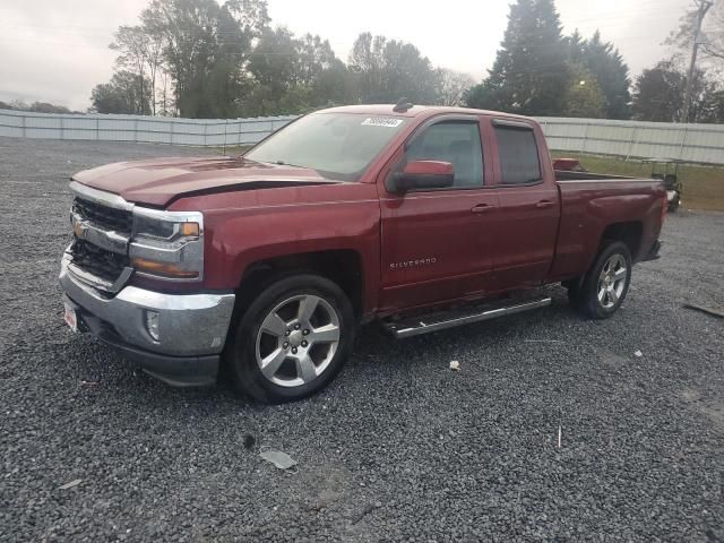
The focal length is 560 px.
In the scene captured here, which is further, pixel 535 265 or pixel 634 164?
pixel 634 164

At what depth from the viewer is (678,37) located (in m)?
35.3

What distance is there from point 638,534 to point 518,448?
2.56 feet

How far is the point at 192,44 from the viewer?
6269 centimetres

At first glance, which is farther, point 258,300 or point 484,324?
point 484,324

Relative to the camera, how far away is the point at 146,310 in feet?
9.88

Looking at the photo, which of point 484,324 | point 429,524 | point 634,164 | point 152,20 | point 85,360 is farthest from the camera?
point 152,20

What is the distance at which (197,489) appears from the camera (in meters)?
2.71

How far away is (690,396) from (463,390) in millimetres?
1791

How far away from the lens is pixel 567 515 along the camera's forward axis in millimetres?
2768

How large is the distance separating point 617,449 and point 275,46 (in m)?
65.2

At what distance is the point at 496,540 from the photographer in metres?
2.56

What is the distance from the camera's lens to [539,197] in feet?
16.1

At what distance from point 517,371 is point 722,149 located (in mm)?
26695

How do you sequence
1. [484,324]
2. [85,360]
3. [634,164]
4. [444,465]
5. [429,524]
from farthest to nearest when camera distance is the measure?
1. [634,164]
2. [484,324]
3. [85,360]
4. [444,465]
5. [429,524]

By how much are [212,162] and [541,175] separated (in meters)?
2.87

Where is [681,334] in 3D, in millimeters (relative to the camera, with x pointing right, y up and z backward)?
(3239, -636, -5699)

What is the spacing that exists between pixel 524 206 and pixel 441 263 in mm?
1070

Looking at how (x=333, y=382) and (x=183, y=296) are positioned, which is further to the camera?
(x=333, y=382)

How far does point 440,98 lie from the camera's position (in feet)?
219

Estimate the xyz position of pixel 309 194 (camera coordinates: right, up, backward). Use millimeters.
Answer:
(-325, 478, -3471)

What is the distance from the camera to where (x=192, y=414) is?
335 centimetres

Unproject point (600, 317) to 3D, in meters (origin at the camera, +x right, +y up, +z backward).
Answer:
(2.49, -0.48, -5.88)
